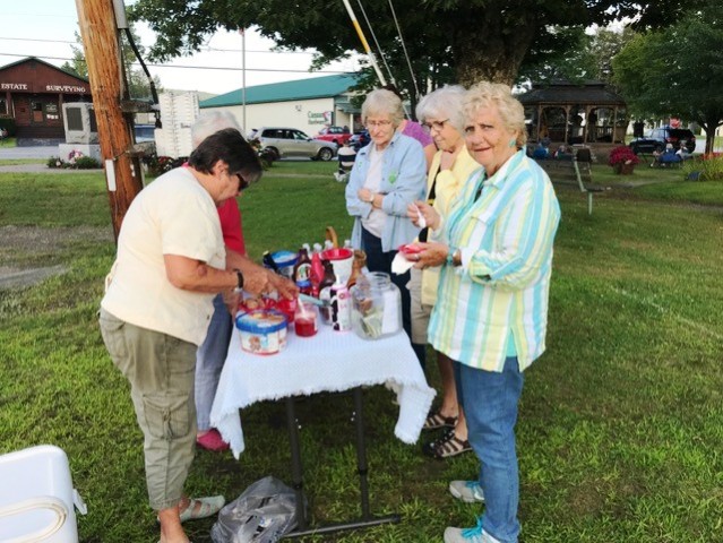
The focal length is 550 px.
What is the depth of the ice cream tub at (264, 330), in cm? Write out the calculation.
Opposite edges: (234, 326), (287, 326)
Actual span: about 21.1 cm
Span in pixels = 287 - 234 = 53 px
Distance from the camera = focal length * actual span / span in pixels = 550 * 21.1 / 53 = 219.0 cm
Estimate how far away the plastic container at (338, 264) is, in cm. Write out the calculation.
Opposite edges: (341, 247), (341, 283)
Actual span: about 16.9 cm
Span in pixels = 283 - 247 = 36 px
Distance from the camera = focal length * actual span / span in pixels = 550 * 16.9 / 36 = 258.2 cm
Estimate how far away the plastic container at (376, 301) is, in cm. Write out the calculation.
Opposite edges: (376, 272), (376, 339)
Actual span: about 28.3 cm
Span in pixels = 339 - 272 = 67 px
Distance from the camera = focal length * actual span / span in pixels = 550 * 28.3 / 67 = 232.3 cm
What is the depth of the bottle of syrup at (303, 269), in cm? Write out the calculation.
Opposite edges: (303, 244), (306, 294)
Actual span: about 25.8 cm
Span in pixels = sqrt((306 - 303)^2 + (294 - 244)^2) = 50 px
Distance from the camera = focal length * actual span / span in pixels = 550 * 25.8 / 50 = 283.8 cm
